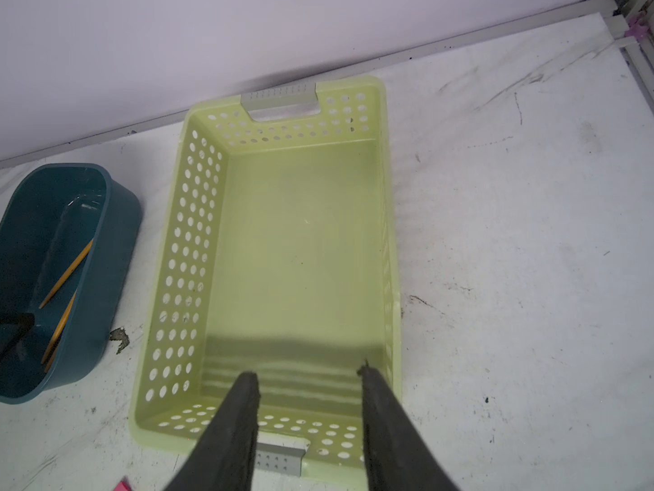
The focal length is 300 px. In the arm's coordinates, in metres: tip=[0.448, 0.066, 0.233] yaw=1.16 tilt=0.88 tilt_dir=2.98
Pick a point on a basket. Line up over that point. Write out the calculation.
Basket: pixel (275, 298)
Where the gripper would land: (367, 355)
Offset right in the image ≈ -0.091 m
Offset up in the image ≈ 0.053 m
Image right, in the arm's axes = (cos(yaw), sin(yaw)) = (cos(1.16), sin(1.16)) = (0.399, 0.917)
Image up, in the arm's axes = (-sin(yaw), cos(yaw)) = (-0.917, 0.399)
Move = offset right * image right + offset up * image up = -0.091 * (0.399, 0.917) + 0.053 * (-0.917, 0.399) = (-0.085, -0.062) m
Goal = tip + move = (0.448, 0.066) + (-0.085, -0.062) = (0.363, 0.004) m
Length of the move = sqrt((-0.085)^2 + (-0.062)^2) = 0.105 m
Lined up already (within 0.02 m)? 0.105 >= 0.02, so no
